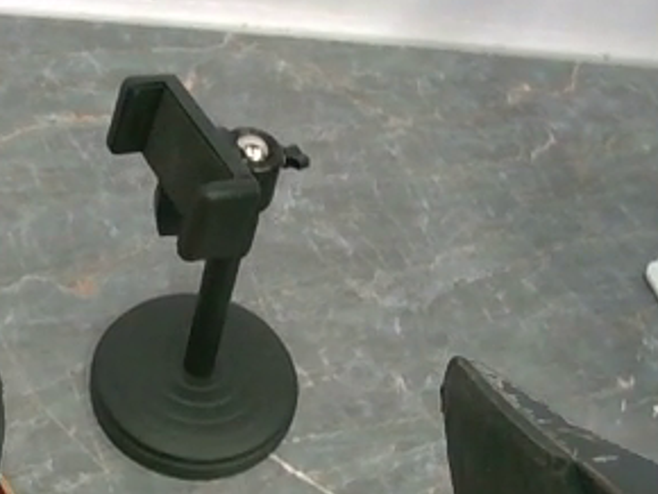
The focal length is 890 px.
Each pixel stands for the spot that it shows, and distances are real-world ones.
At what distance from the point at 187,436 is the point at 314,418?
78 mm

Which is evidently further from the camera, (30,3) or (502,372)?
(30,3)

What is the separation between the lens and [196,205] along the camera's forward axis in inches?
12.33

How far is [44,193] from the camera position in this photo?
546 millimetres

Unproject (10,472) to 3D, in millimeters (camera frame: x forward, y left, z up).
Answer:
(419, 156, -111)

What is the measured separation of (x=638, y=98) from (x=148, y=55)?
0.41 m

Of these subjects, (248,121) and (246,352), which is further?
(248,121)

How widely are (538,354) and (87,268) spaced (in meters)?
0.28

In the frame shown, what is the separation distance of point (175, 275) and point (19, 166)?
13.0cm

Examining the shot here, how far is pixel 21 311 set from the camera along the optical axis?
1.586ft

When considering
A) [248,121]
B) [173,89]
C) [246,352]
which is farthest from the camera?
[248,121]

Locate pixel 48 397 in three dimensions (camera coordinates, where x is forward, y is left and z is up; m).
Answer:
(0.452, 0.147, -0.079)

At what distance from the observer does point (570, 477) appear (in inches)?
3.88

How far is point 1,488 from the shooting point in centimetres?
38.6

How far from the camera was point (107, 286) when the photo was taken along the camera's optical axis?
51.0cm

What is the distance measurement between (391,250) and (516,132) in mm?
181

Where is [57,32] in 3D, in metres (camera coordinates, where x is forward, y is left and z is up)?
(0.658, 0.205, 0.162)

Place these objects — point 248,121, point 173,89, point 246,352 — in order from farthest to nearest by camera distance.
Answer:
point 248,121
point 246,352
point 173,89

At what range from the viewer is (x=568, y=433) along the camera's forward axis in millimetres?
114

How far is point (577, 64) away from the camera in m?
0.79

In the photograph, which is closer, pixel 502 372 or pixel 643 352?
pixel 502 372

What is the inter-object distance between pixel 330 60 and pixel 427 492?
37.1cm

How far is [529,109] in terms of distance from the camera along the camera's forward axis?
73.1 centimetres
